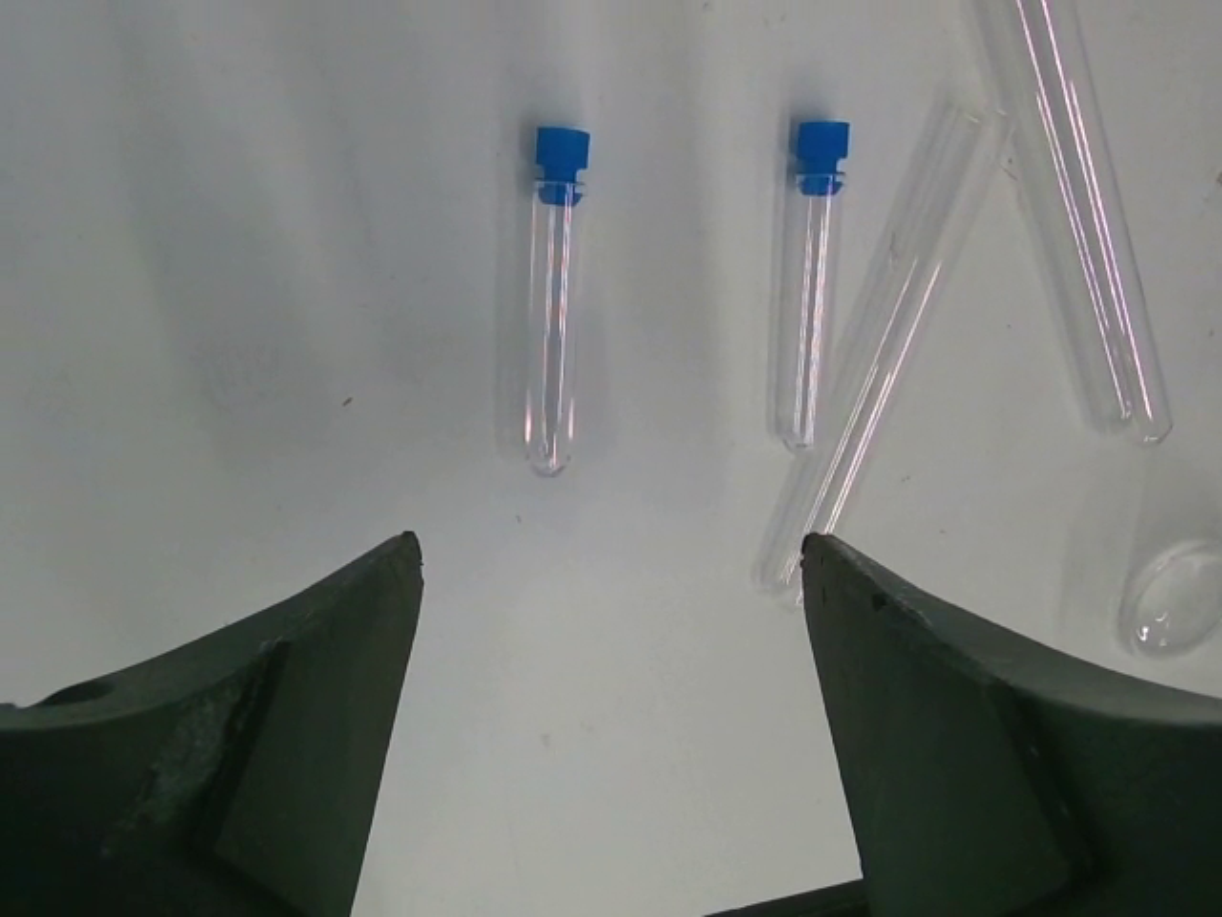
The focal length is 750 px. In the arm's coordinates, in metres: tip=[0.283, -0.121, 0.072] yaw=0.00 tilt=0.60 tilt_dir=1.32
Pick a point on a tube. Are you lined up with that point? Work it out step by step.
Tube: pixel (1033, 48)
Spot straight below the gripper: (573, 462)
Gap right in the image ~ 0.123 m
Gap up in the image ~ 0.106 m
Image right, in the arm's axes = (cos(yaw), sin(yaw)) = (cos(0.00), sin(0.00)) = (1.000, 0.000)
Image up, in the arm's axes = (-sin(yaw), cos(yaw)) = (0.000, 1.000)
Move = gap right * image right + gap up * image up = 0.123 * (1.000, 0.000) + 0.106 * (0.000, 1.000) = (0.123, 0.106) m
New position = tip + move = (0.283, -0.121) + (0.123, 0.106) = (0.406, -0.015) m
Distance to move = sqrt(0.123**2 + 0.106**2) = 0.162 m
Lined up (within 0.02 m)? 0.162 >= 0.02, so no
